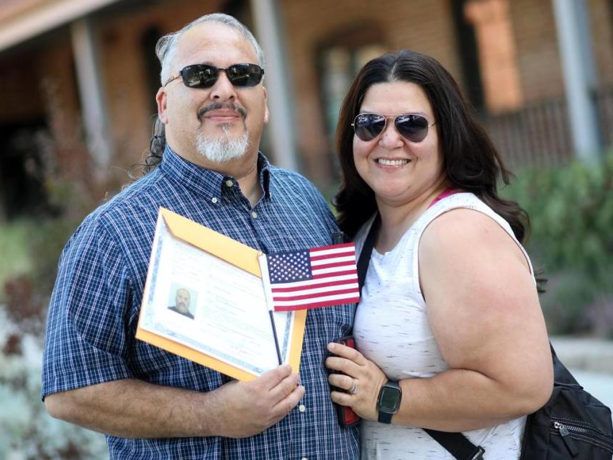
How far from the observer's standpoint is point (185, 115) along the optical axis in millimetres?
2885

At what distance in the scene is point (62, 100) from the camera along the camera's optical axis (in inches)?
744

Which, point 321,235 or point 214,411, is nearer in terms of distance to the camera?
point 214,411

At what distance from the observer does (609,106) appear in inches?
404

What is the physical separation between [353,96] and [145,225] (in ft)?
2.95

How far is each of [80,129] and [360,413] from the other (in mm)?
5436

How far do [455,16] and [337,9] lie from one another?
2.26 meters

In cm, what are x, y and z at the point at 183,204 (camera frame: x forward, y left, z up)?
(278, 40, 9)

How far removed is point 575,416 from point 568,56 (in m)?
7.05

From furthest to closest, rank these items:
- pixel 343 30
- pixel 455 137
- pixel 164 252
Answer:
1. pixel 343 30
2. pixel 455 137
3. pixel 164 252

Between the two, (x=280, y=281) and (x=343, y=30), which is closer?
(x=280, y=281)

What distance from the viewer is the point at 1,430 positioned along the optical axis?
674cm

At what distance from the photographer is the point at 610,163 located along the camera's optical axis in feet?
24.8

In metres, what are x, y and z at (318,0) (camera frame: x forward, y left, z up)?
(14.51, -0.21, 3.96)

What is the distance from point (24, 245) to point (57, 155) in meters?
5.33

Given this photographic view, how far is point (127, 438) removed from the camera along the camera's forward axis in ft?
8.30

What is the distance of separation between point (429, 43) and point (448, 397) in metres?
11.2

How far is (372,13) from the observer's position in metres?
13.8

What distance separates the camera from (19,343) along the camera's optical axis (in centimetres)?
565

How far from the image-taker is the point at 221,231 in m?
2.76

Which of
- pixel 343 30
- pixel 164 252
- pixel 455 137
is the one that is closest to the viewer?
pixel 164 252

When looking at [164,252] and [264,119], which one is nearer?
[164,252]

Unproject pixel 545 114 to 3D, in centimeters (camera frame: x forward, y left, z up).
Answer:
(1025, -292, 141)
